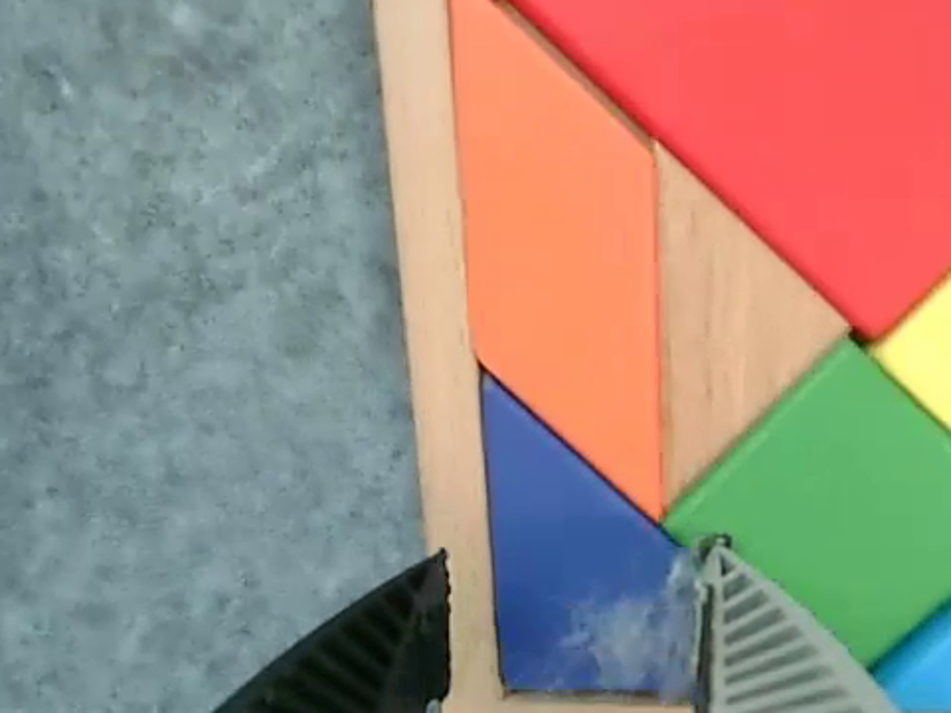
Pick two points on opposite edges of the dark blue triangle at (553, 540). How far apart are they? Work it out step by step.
Real size ≈ 2.5 cm
Edge pixels: (491, 544), (667, 534)
Apparent size = √((667 − 491)² + (544 − 534)²) = 176 px
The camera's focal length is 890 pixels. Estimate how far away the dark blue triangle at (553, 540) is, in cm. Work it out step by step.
Distance = focal length × real size / apparent size = 890 × 2.5 / 176 = 12.6 cm
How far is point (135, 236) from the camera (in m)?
0.135
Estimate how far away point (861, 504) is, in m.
0.117
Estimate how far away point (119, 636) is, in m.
0.152
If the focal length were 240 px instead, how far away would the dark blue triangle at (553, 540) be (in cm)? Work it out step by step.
Distance = focal length × real size / apparent size = 240 × 2.5 / 176 = 3.4 cm
